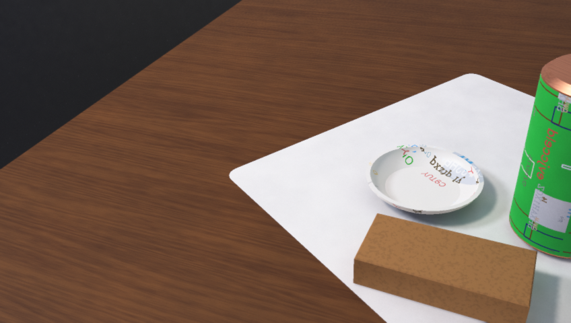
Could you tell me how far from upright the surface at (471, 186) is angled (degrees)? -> 47°.
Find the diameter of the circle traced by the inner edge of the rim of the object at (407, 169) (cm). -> 8 centimeters.
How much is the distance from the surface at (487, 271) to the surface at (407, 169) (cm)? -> 14 centimeters.
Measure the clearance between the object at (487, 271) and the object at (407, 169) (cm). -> 2 centimeters.
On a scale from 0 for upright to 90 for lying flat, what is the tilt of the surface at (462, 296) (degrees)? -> 0°.
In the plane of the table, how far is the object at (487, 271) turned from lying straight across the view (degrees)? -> 25°.
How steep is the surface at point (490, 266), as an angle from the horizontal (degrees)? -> 0°.
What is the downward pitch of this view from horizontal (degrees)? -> 34°.
